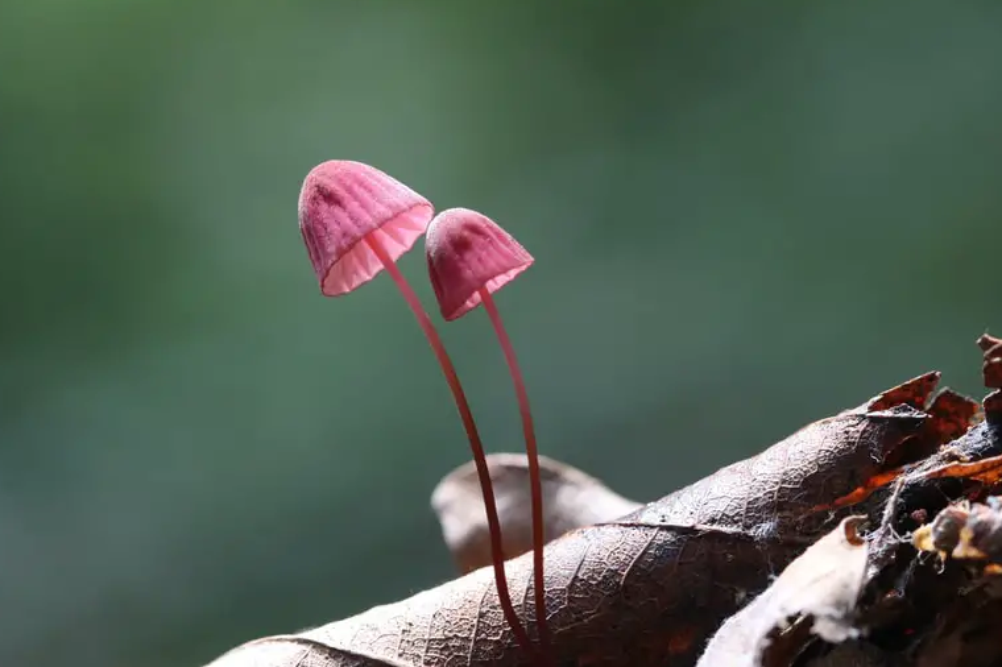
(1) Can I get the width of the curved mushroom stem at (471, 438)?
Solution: 0.1 cm
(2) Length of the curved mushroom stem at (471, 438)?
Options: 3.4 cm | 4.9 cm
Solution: 3.4 cm
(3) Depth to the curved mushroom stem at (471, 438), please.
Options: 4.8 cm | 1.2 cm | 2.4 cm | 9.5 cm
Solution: 9.5 cm
